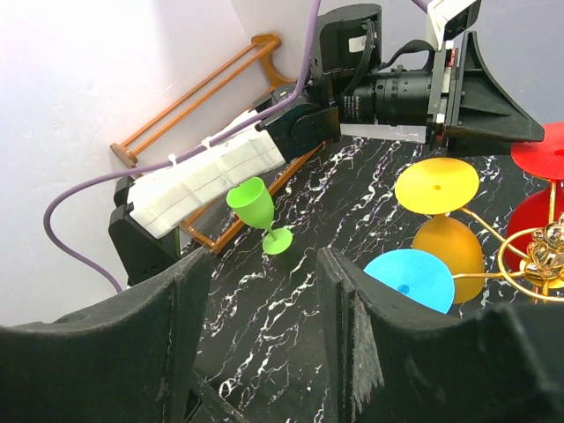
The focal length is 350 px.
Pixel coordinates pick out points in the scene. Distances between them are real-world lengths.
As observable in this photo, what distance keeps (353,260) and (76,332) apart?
2.156 feet

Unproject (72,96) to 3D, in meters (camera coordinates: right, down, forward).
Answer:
(-0.429, -0.242, 0.700)

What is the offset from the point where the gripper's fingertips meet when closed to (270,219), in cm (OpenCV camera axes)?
(-1.6, -0.6, 57.5)

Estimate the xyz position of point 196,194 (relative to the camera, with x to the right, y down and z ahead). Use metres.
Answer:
(-0.095, -0.023, 0.386)

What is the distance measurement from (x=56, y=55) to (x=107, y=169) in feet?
0.79

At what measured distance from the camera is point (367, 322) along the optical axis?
79 millimetres

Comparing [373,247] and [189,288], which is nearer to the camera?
[189,288]

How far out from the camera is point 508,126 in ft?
1.03

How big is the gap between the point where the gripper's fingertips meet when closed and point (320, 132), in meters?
0.25

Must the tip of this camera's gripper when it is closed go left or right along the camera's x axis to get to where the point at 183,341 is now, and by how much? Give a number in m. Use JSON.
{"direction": "left", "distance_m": 0.023}

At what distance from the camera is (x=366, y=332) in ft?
0.26

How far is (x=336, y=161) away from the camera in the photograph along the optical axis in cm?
91.0

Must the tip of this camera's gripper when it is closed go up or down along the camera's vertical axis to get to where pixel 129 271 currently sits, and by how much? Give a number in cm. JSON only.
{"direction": "down", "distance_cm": 5.1}

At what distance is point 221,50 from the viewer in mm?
905

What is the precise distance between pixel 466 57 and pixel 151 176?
35.4 centimetres

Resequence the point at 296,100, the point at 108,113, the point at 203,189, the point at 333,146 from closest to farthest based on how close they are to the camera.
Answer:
1. the point at 296,100
2. the point at 203,189
3. the point at 108,113
4. the point at 333,146

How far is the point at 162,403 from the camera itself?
9.0cm

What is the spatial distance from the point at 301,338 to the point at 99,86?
0.66 m

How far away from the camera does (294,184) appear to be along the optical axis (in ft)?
3.01

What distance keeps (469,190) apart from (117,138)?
73.7cm

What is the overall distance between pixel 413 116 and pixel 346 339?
1.023 ft

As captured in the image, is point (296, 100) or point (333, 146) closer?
point (296, 100)

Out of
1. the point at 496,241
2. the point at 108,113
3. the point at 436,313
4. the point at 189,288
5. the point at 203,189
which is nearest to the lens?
the point at 436,313

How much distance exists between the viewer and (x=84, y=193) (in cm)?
76.3

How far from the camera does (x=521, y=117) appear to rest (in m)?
0.32

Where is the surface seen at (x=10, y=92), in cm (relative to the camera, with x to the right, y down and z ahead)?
(-50.2, -22.6, 63.1)

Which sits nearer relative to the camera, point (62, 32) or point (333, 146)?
point (62, 32)
